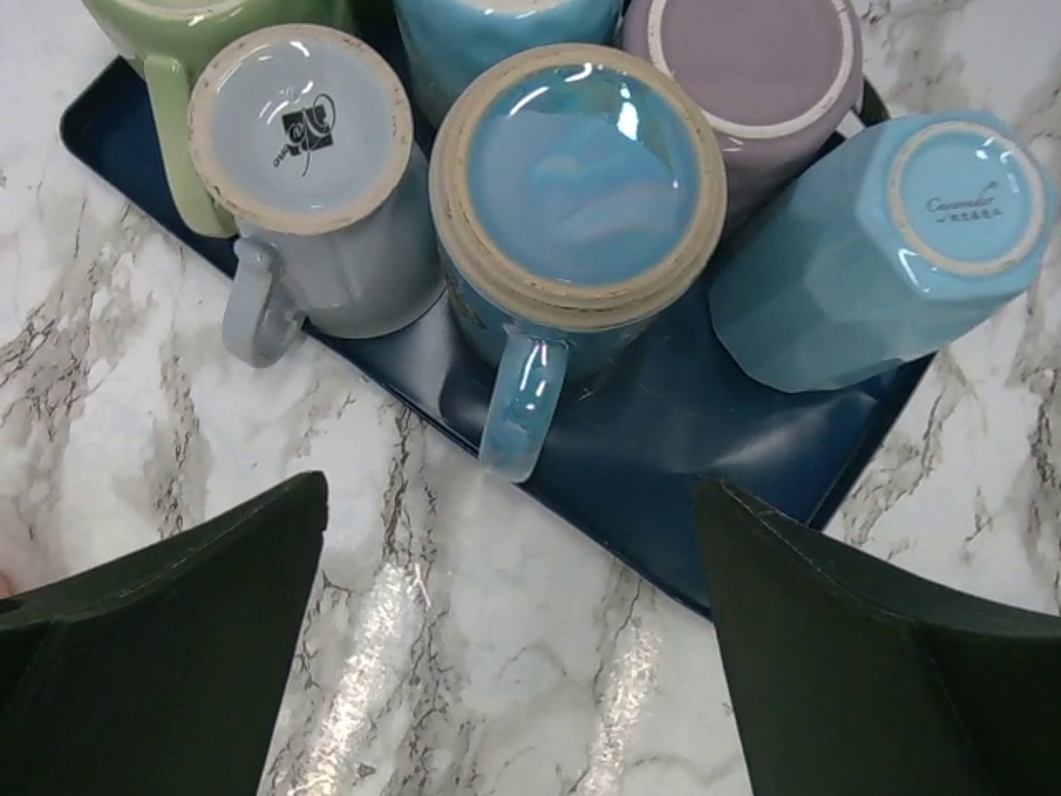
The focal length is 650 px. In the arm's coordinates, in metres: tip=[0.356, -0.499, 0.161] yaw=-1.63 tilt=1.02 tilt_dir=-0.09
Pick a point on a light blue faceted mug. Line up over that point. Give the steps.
Light blue faceted mug: at (919, 224)
Going straight down, the gripper lands at: (502, 492)
Error right in the picture ≈ 0.118 m
Error up in the picture ≈ 0.075 m
Picture right, in the arm's axes = (cos(yaw), sin(yaw)) = (cos(-1.63), sin(-1.63)) = (-0.059, -0.998)
Picture up, in the arm's axes = (-sin(yaw), cos(yaw)) = (0.998, -0.059)
Move = error right · picture right + error up · picture up = 0.118 · (-0.059, -0.998) + 0.075 · (0.998, -0.059) = (0.068, -0.122) m
Goal = tip + move = (0.356, -0.499) + (0.068, -0.122) = (0.424, -0.621) m
Length of the move = √(0.068² + (-0.122)²) = 0.140 m
Lined up before the move (within 0.02 m)? 0.140 ≥ 0.02, so no
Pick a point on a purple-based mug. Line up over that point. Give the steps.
Purple-based mug: at (771, 67)
Going straight down, the gripper lands at: (502, 492)
Error right in the picture ≈ 0.087 m
Error up in the picture ≈ 0.139 m
Picture right, in the arm's axes = (cos(yaw), sin(yaw)) = (cos(-1.63), sin(-1.63)) = (-0.059, -0.998)
Picture up, in the arm's axes = (-sin(yaw), cos(yaw)) = (0.998, -0.059)
Move = error right · picture right + error up · picture up = 0.087 · (-0.059, -0.998) + 0.139 · (0.998, -0.059) = (0.134, -0.095) m
Goal = tip + move = (0.356, -0.499) + (0.134, -0.095) = (0.490, -0.594) m
Length of the move = √(0.134² + (-0.095)²) = 0.164 m
Lined up before the move (within 0.02 m)? 0.164 ≥ 0.02, so no
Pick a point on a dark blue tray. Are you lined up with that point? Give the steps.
Dark blue tray: at (675, 415)
Going straight down, the gripper lands at: (502, 492)
Error right in the picture ≈ 0.076 m
Error up in the picture ≈ 0.034 m
Picture right, in the arm's axes = (cos(yaw), sin(yaw)) = (cos(-1.63), sin(-1.63)) = (-0.059, -0.998)
Picture up, in the arm's axes = (-sin(yaw), cos(yaw)) = (0.998, -0.059)
Move = error right · picture right + error up · picture up = 0.076 · (-0.059, -0.998) + 0.034 · (0.998, -0.059) = (0.029, -0.078) m
Goal = tip + move = (0.356, -0.499) + (0.029, -0.078) = (0.385, -0.577) m
Length of the move = √(0.029² + (-0.078)²) = 0.083 m
Lined up (within 0.02 m)? 0.083 ≥ 0.02, so no
